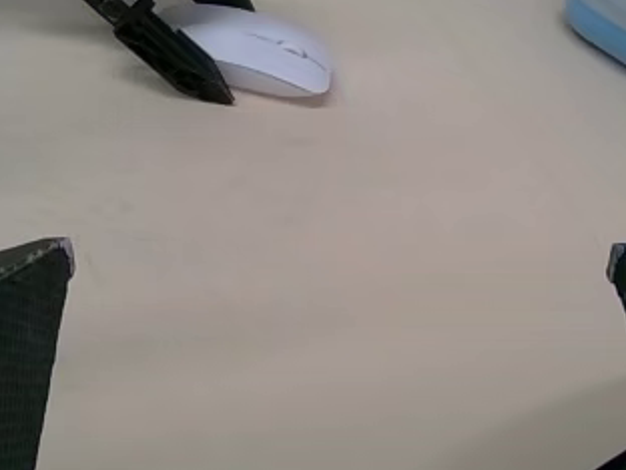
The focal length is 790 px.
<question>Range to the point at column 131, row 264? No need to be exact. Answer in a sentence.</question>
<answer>From the look of it, the point at column 131, row 264 is 32cm from the camera.</answer>
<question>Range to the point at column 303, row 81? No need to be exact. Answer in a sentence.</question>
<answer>From the look of it, the point at column 303, row 81 is 43cm from the camera.</answer>
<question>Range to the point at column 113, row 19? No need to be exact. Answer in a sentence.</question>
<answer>From the look of it, the point at column 113, row 19 is 39cm from the camera.</answer>
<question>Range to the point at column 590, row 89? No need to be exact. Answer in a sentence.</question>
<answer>From the look of it, the point at column 590, row 89 is 53cm from the camera.</answer>
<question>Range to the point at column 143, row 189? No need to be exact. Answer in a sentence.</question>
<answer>From the look of it, the point at column 143, row 189 is 35cm from the camera.</answer>
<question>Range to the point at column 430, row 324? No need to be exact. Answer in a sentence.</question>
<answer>From the look of it, the point at column 430, row 324 is 35cm from the camera.</answer>
